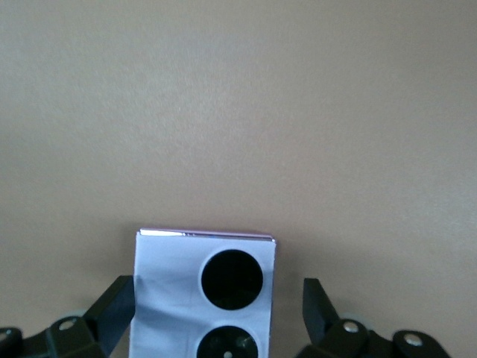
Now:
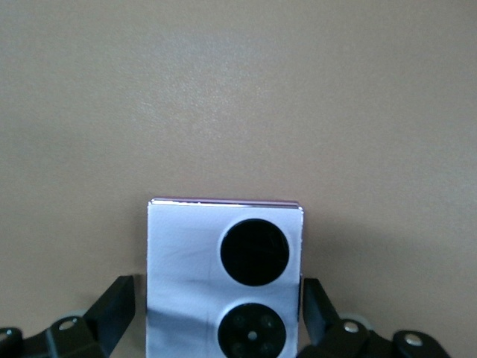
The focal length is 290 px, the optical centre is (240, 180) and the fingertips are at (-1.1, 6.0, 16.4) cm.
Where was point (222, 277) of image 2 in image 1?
[202, 302]
